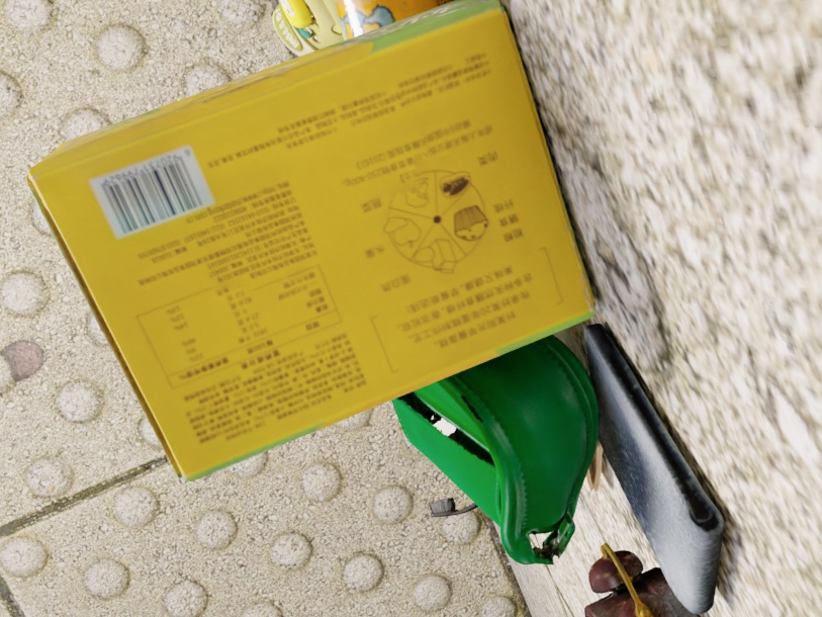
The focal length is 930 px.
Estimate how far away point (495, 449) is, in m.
0.48
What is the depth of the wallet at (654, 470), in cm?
45.1
